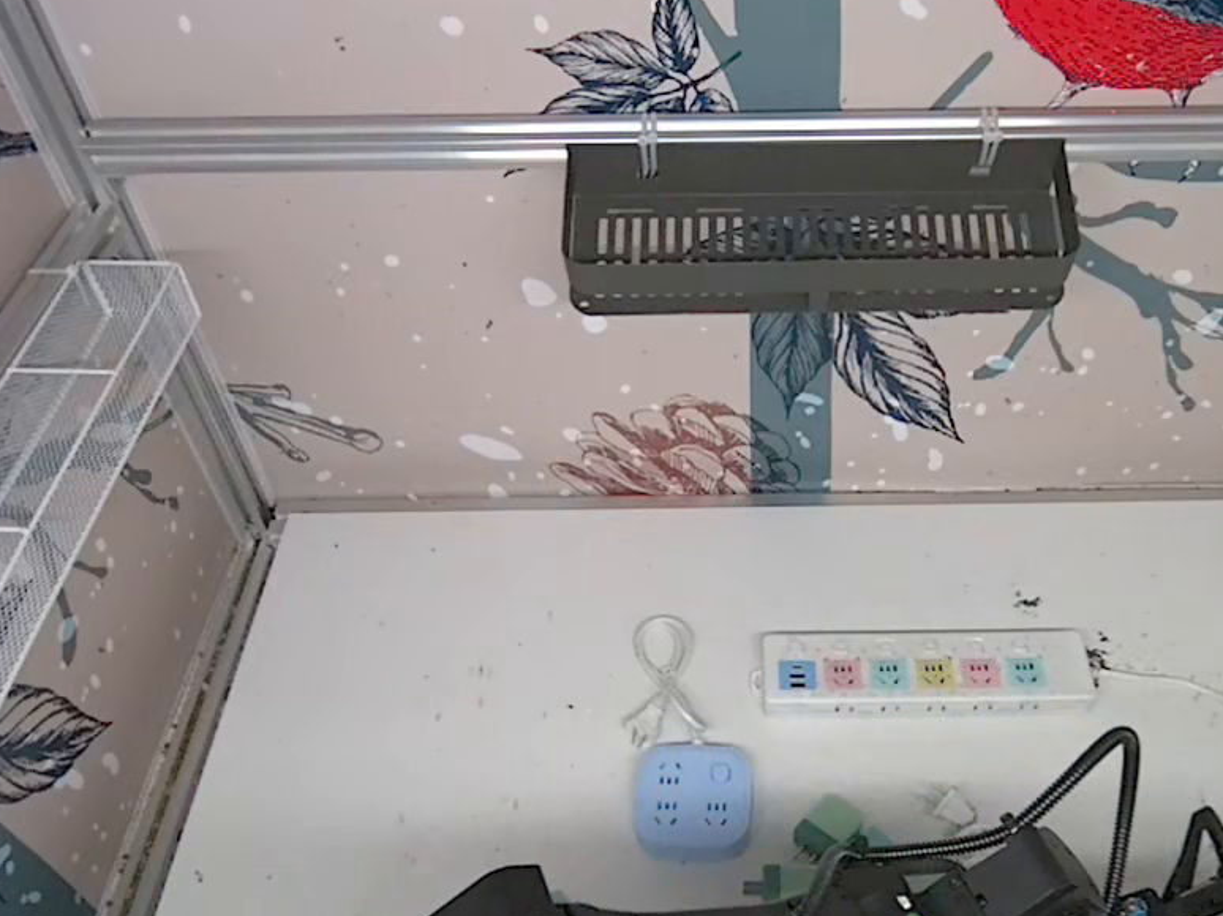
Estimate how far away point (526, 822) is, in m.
0.990
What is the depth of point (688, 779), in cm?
98.4
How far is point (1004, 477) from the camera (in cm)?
125.9
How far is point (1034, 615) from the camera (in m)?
1.135
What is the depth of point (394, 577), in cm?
119.0
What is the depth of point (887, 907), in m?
0.617
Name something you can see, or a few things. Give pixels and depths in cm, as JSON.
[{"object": "blue square socket hub", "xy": [692, 798], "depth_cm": 97.5}, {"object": "white multicolour power strip", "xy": [801, 671], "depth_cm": 106.3}, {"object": "green plug adapter", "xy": [835, 820], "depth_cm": 97.9}, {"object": "white blue hub cable", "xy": [662, 641], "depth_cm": 111.3}]
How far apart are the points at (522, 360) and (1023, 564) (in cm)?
54.9
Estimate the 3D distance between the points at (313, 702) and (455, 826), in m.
0.208
